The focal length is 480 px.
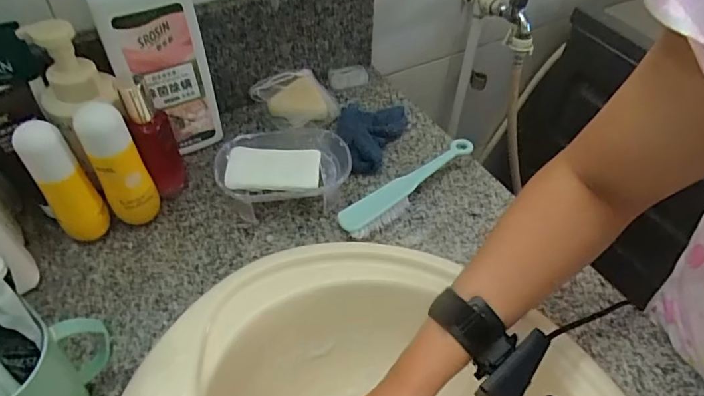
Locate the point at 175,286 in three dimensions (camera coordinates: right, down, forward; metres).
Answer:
(-0.184, 0.092, 0.504)

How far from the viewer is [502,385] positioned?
36.5cm

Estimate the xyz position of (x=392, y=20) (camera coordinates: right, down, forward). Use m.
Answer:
(0.067, -0.292, 0.791)

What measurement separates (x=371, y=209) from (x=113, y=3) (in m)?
0.330

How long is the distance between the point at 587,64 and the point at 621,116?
682mm

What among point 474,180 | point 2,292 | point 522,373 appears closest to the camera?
point 2,292

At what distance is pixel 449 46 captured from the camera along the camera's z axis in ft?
2.832

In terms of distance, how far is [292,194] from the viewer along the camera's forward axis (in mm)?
531

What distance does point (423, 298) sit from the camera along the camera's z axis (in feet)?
1.713

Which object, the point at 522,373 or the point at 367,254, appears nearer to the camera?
the point at 522,373

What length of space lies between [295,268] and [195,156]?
0.220 m

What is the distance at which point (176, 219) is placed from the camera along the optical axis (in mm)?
560

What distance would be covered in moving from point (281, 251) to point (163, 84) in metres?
0.229

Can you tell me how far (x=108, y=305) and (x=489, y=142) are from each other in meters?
0.888

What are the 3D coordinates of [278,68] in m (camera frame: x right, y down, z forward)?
(-0.103, -0.181, 0.678)

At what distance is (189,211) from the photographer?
1.861 ft

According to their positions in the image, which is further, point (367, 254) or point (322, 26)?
point (322, 26)

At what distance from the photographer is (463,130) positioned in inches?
42.11

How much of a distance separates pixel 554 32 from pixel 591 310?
0.764 metres

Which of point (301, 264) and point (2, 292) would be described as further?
point (301, 264)

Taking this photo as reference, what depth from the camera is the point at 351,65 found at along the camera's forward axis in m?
0.735

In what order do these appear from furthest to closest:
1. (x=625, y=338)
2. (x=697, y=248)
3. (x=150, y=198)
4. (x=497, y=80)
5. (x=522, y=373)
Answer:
(x=497, y=80) → (x=150, y=198) → (x=625, y=338) → (x=697, y=248) → (x=522, y=373)

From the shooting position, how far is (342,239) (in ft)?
1.818
